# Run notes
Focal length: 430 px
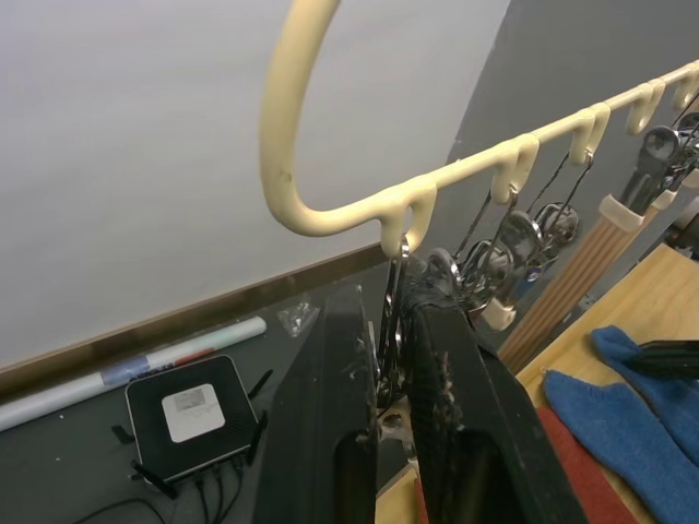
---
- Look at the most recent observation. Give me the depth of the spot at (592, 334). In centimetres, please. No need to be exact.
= 41
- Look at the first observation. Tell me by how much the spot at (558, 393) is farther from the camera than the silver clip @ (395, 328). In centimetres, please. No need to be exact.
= 25
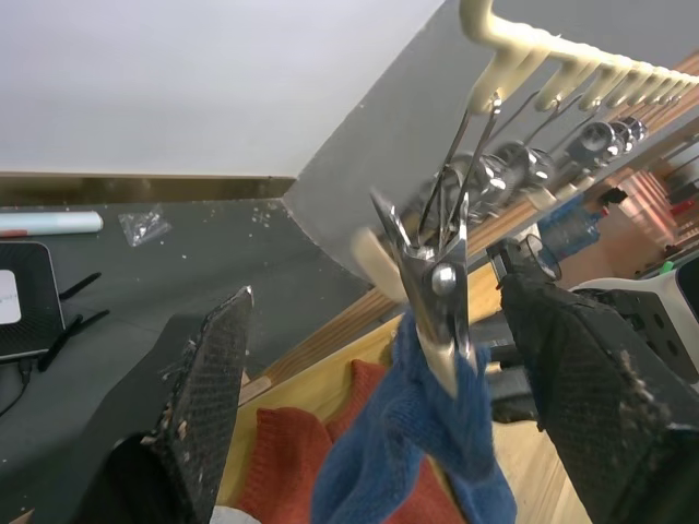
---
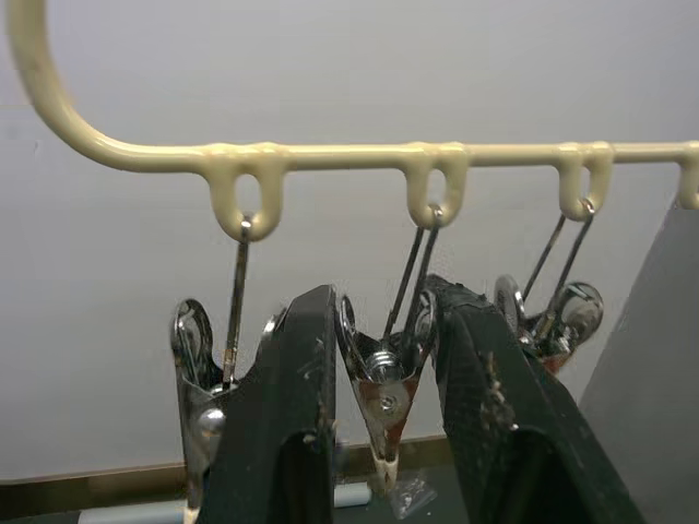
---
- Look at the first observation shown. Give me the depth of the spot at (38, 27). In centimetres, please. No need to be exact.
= 51
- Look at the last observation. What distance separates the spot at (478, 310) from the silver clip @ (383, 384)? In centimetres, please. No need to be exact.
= 3
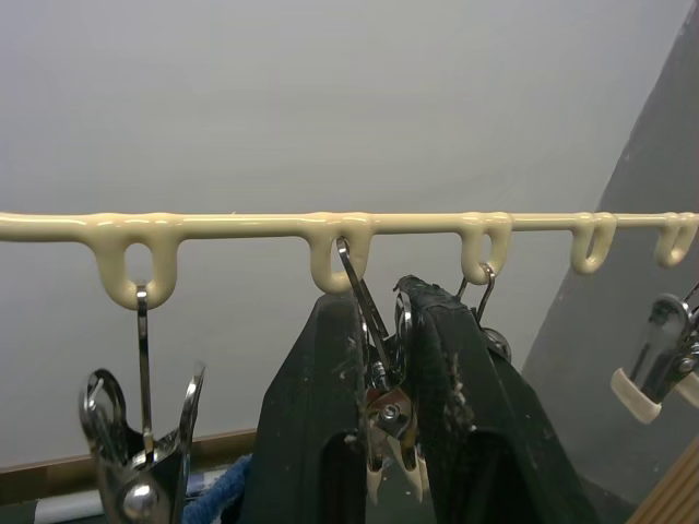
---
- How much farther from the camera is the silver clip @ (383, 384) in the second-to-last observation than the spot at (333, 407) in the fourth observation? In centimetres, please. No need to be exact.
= 4
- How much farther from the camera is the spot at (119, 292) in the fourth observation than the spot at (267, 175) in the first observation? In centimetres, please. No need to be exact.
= 4
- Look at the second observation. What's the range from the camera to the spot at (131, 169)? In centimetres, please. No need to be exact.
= 95
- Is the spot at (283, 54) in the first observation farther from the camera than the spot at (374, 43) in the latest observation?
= nope
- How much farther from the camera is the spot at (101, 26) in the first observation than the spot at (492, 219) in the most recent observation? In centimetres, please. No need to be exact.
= 42
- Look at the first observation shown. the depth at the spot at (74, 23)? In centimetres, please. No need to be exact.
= 52
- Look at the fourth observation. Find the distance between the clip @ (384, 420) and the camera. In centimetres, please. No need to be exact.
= 9
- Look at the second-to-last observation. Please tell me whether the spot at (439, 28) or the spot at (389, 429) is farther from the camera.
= spot at (439, 28)
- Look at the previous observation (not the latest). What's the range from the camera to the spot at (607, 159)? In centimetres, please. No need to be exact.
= 13
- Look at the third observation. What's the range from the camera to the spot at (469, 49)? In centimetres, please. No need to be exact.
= 62
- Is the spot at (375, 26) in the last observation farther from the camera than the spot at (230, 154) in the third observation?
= yep
